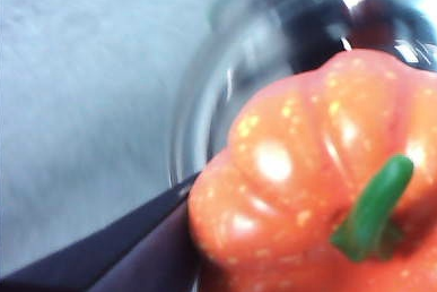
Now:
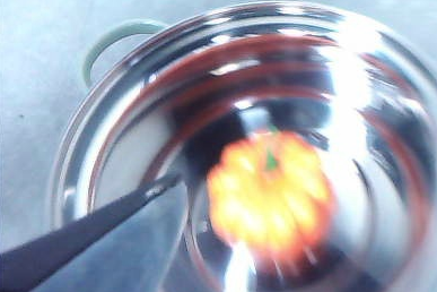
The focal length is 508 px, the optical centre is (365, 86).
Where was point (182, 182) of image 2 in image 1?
on the gripper
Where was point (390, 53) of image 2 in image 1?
out of view
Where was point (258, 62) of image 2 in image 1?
[366, 9]
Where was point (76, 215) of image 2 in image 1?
[196, 136]
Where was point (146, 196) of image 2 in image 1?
on the gripper
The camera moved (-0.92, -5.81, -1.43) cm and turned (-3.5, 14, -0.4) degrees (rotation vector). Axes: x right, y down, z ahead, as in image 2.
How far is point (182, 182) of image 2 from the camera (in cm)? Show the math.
Match in image 1: it moves with the camera, so can't triangulate
Depth by eye: about 11.9 cm
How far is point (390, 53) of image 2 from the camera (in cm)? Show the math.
Match in image 1: out of view, so can't triangulate
Depth by eye: about 32.1 cm
